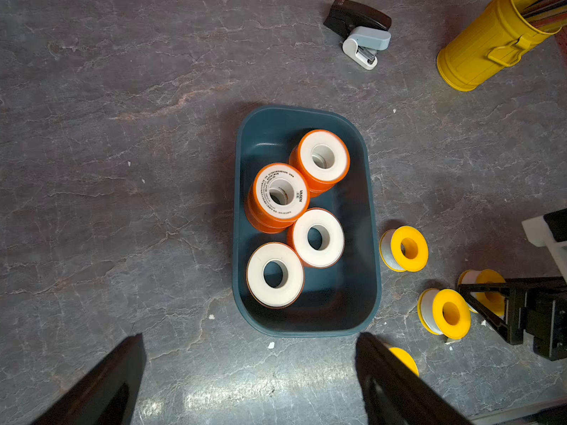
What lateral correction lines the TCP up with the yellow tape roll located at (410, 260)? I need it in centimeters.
right by 21.9
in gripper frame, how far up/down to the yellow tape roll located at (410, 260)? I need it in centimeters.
down by 11.4
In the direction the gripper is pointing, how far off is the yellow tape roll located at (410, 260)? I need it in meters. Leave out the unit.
0.197
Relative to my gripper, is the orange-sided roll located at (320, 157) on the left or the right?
right
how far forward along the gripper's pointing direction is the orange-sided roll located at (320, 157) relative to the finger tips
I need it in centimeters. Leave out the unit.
25.1
